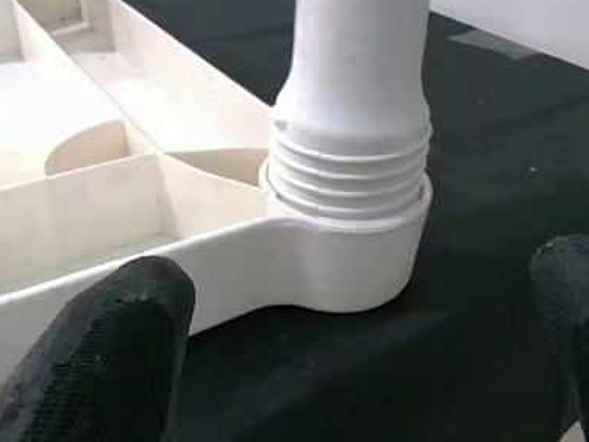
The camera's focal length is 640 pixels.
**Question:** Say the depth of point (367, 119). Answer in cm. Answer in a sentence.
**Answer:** The distance between the lens and point (367, 119) is 19.2 centimeters.

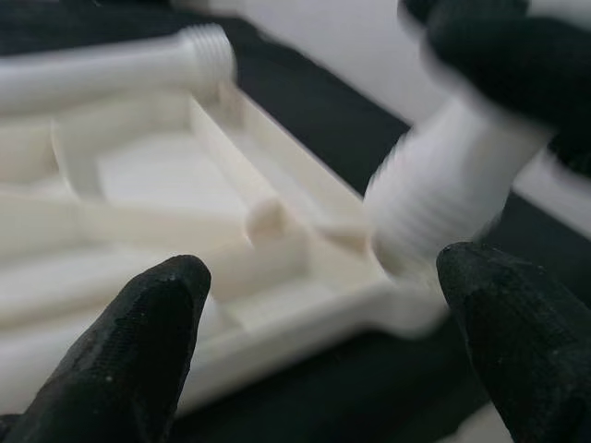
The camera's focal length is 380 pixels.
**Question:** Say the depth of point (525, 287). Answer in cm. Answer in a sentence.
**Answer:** The distance between the lens and point (525, 287) is 7.0 centimeters.

